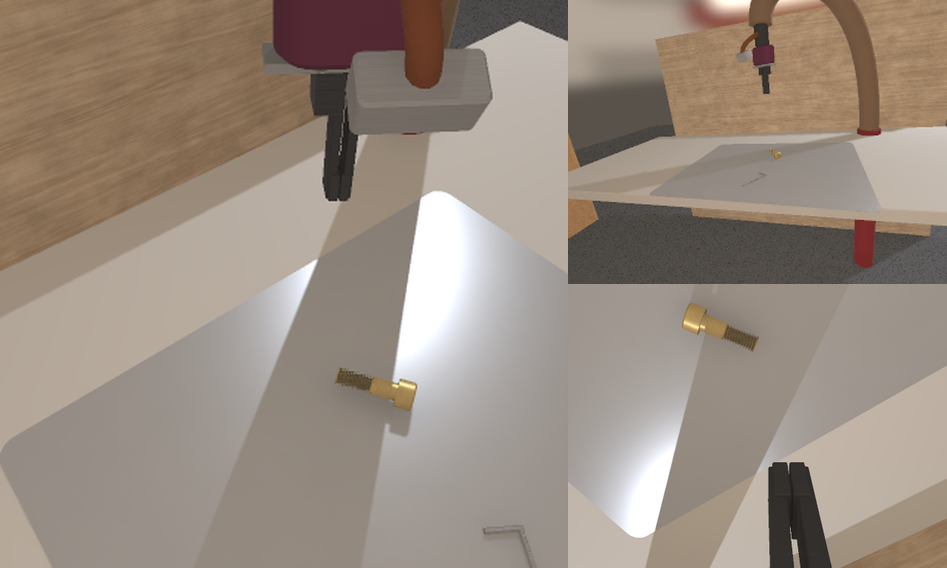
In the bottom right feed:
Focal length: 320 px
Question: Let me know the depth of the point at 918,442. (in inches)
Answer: It's 14.2 inches away.

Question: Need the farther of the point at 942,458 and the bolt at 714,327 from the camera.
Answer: Farther: the point at 942,458

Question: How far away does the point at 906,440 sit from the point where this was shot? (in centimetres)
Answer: It's roughly 36.1 centimetres from the lens.

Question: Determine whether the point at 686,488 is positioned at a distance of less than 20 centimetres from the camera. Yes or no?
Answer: No

